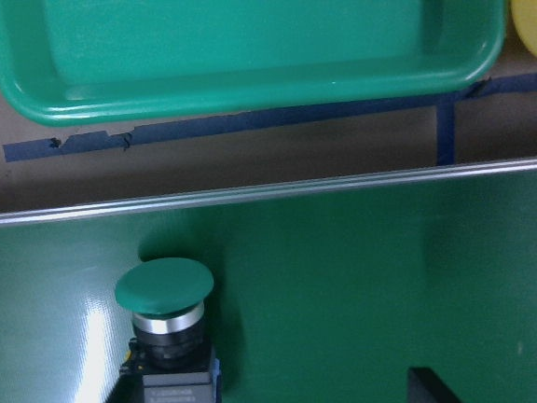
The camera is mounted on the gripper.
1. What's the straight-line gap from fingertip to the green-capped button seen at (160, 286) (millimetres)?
58
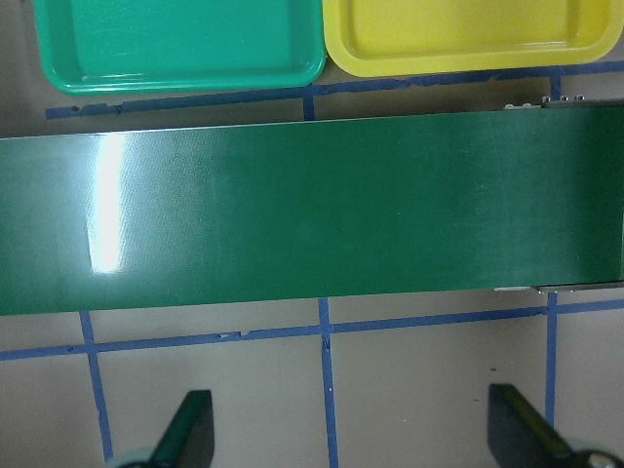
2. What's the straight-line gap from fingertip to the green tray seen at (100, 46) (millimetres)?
404
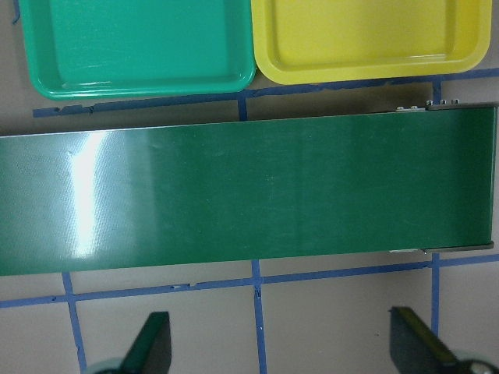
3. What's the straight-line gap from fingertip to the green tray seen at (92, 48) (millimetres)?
391
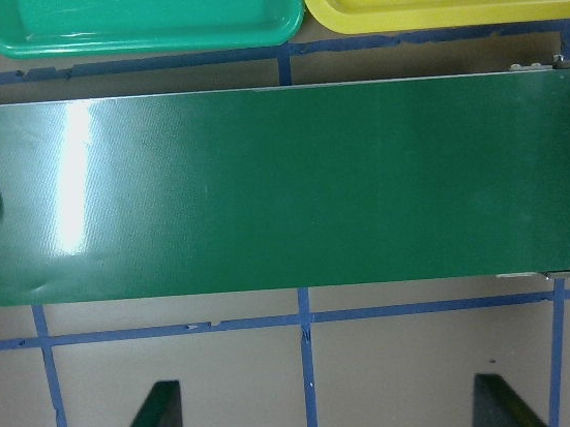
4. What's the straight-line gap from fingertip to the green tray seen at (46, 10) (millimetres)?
381
